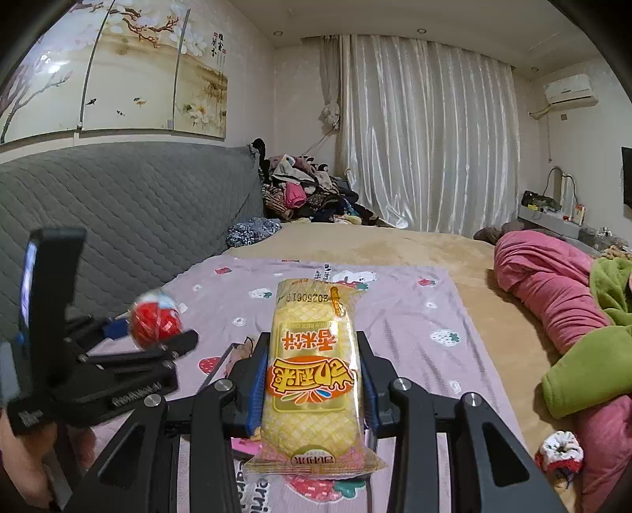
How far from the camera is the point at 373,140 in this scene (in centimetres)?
213.2

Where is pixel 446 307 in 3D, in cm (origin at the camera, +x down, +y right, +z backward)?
(9.2, 37.7, -61.6)

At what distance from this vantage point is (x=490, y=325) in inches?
21.01

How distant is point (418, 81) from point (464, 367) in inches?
107.10

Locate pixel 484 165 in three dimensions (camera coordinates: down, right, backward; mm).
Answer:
(-1226, 1887, -1996)

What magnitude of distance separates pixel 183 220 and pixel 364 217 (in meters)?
1.58

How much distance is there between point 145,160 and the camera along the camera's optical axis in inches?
28.56

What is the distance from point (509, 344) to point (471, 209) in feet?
7.74

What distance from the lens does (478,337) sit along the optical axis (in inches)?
18.99

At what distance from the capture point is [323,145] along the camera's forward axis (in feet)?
7.77

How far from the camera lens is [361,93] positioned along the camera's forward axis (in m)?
1.94

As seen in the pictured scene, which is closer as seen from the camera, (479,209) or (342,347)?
(342,347)

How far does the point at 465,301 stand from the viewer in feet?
2.16

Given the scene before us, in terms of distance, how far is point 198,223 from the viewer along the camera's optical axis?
1047mm

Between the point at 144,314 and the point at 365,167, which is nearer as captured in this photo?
the point at 144,314

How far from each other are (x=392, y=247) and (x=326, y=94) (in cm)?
213.7

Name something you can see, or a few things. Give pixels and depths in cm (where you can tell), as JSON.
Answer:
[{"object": "yellow snack packet", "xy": [312, 363], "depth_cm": 9.2}, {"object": "small knitted ball", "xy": [559, 454]}, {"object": "purple strawberry blanket", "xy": [395, 316], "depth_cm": 58.6}]
